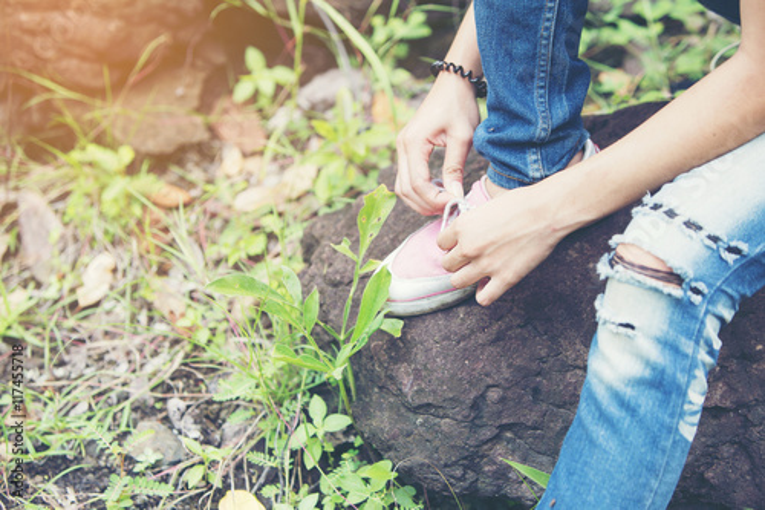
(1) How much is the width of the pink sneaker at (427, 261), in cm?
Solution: Roughly 8.0 cm
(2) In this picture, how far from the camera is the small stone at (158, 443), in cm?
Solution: Roughly 74.9 cm
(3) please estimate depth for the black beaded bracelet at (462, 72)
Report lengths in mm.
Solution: Roughly 710 mm
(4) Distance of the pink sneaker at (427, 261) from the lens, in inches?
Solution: Roughly 26.8 in
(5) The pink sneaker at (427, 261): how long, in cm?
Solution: Roughly 24.5 cm
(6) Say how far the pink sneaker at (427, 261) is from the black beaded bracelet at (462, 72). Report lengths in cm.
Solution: Roughly 19.0 cm
